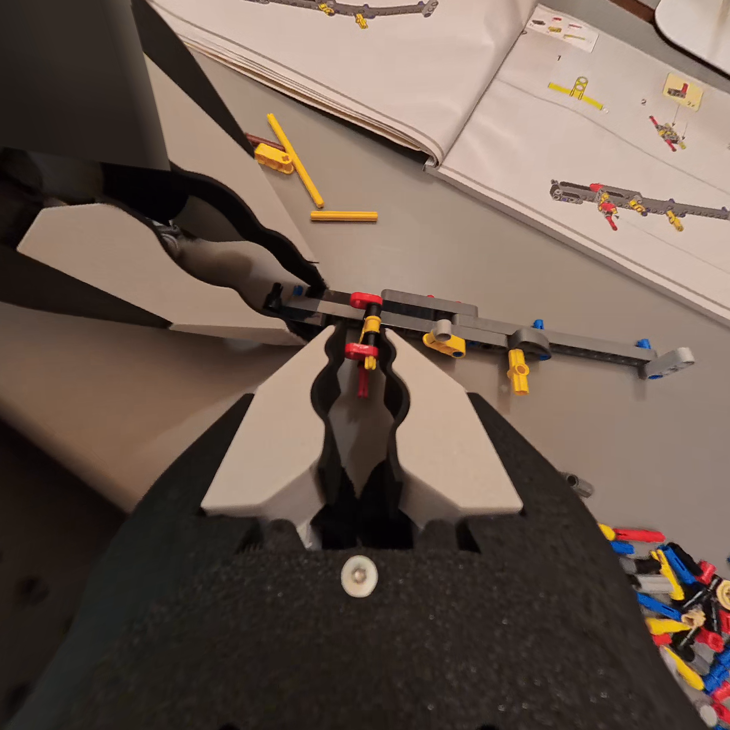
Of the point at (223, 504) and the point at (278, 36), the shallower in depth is the point at (223, 504).
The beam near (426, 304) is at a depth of sixteen centimetres.
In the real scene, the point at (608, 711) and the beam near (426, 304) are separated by fifteen centimetres, point to point.
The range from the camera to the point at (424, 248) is eighteen centimetres.
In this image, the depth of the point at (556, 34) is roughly twenty-three centimetres.
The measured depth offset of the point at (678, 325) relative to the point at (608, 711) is fifteen centimetres.
